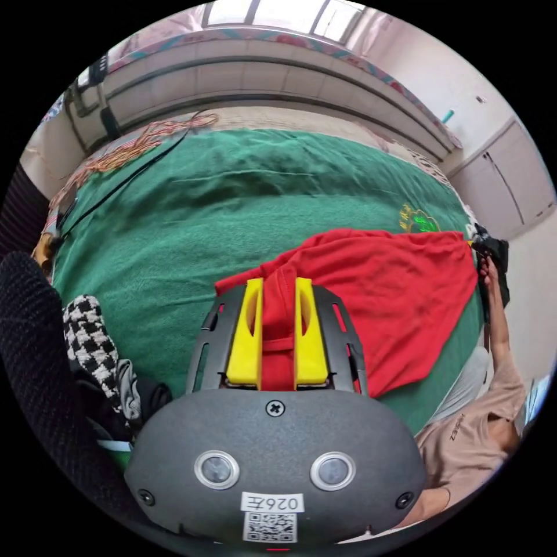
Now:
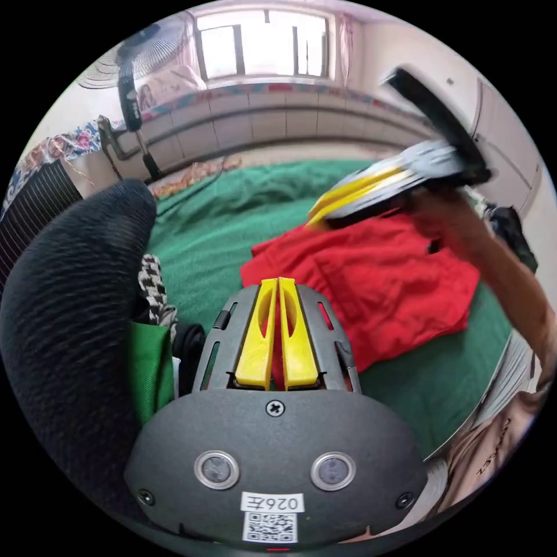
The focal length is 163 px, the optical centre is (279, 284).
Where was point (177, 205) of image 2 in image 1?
[120, 187]
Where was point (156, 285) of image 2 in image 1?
[101, 345]
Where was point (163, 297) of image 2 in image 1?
[113, 355]
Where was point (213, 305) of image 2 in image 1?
[172, 357]
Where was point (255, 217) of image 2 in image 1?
[221, 218]
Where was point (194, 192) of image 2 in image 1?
[144, 167]
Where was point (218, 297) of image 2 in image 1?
[176, 348]
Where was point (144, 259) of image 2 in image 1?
[75, 307]
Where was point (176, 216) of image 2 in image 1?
[117, 205]
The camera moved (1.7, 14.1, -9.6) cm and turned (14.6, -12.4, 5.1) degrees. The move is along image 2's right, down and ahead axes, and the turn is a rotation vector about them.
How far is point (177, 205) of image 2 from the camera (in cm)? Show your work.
In image 1: (120, 187)
Lens distortion: too large to triangulate
Estimated depth: about 44.0 cm
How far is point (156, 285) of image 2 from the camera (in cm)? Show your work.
In image 1: (101, 345)
Lens distortion: too large to triangulate
Estimated depth: about 24.9 cm
